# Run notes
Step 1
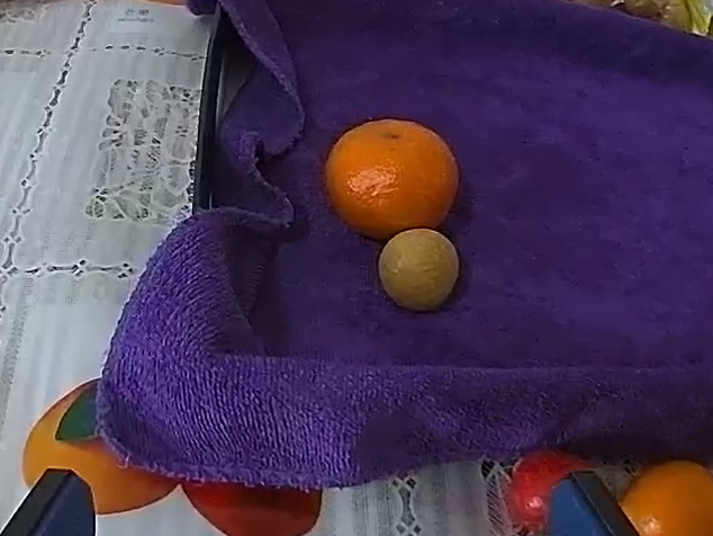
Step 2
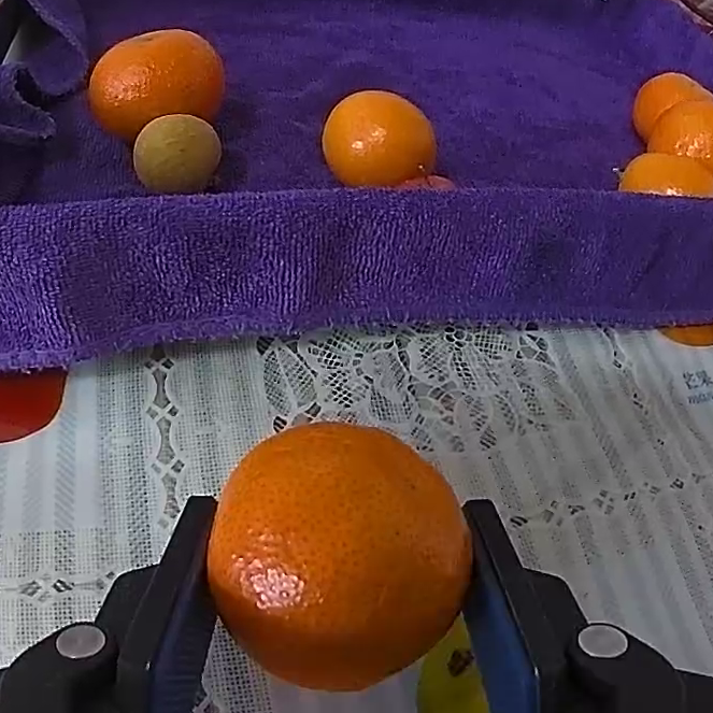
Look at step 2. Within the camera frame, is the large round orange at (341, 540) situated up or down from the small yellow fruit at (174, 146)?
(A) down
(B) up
A
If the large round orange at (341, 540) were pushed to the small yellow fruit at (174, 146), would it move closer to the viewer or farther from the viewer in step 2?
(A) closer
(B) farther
B
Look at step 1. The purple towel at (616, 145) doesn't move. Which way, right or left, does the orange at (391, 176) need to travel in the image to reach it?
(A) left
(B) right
B
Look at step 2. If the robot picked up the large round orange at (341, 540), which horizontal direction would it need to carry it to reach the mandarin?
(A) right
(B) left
A
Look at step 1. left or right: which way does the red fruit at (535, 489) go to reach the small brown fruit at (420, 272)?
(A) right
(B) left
B
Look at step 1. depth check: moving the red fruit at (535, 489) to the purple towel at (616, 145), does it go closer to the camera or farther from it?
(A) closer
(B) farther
B
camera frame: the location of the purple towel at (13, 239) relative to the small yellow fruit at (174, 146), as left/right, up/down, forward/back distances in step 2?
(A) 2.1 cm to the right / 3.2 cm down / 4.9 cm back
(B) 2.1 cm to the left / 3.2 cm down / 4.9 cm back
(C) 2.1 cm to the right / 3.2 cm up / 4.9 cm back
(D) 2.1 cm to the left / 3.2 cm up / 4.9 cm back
B
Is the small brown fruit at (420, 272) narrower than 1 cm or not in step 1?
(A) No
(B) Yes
A
